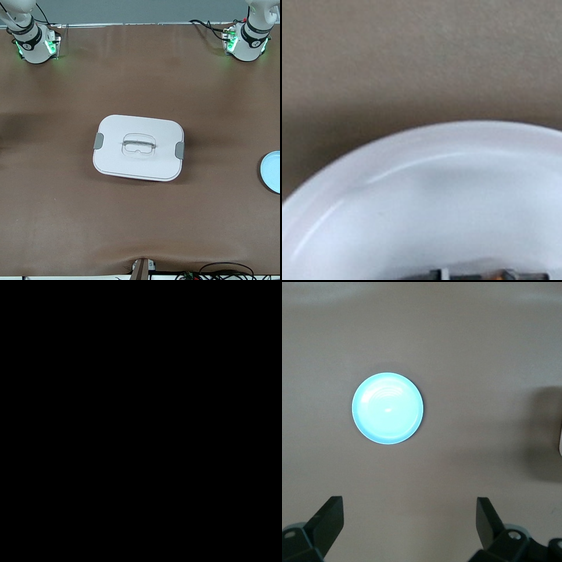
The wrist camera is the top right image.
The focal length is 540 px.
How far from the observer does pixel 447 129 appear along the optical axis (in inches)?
7.12

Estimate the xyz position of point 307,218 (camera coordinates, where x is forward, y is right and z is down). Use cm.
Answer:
(18.9, -4.0, 2.8)

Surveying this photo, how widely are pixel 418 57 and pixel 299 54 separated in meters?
0.042

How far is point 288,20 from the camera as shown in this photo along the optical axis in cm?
19.3

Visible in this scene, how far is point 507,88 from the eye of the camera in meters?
0.189

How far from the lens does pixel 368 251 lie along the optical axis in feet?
0.636

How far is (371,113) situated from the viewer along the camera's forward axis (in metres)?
0.195

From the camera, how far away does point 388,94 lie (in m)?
0.193

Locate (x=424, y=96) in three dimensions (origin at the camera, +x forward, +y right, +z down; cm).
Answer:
(19.2, 0.1, -1.5)

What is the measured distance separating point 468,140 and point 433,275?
4.9 cm

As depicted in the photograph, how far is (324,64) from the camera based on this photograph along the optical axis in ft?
0.636

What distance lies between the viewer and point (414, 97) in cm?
19.2

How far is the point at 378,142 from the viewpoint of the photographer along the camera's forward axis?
0.180m

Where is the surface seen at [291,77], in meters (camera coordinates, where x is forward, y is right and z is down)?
(0.195, -0.046, -0.022)

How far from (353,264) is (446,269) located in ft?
0.111

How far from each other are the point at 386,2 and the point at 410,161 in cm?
5.5

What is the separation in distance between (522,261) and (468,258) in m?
0.020
